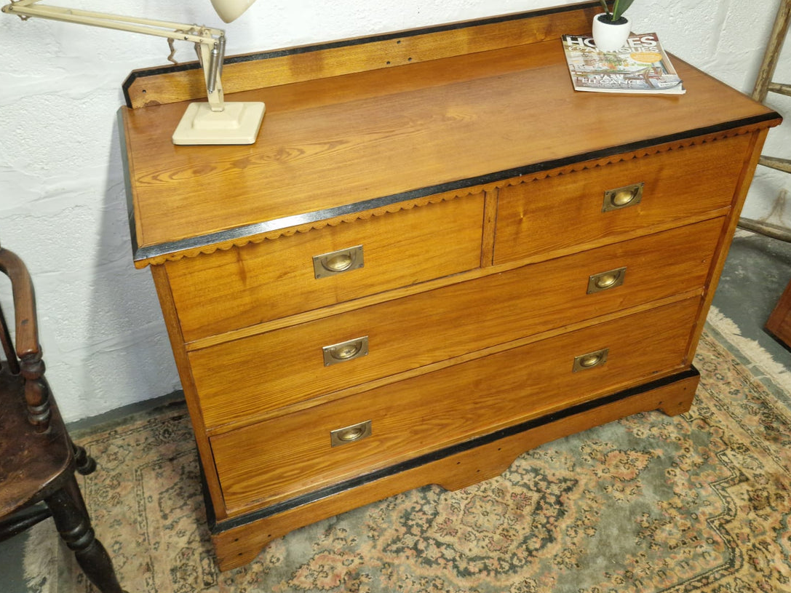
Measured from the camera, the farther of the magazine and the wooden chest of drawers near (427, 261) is the magazine.
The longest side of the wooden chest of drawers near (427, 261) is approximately 1.1 m.
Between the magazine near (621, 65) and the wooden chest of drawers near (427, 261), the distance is 0.6 m.
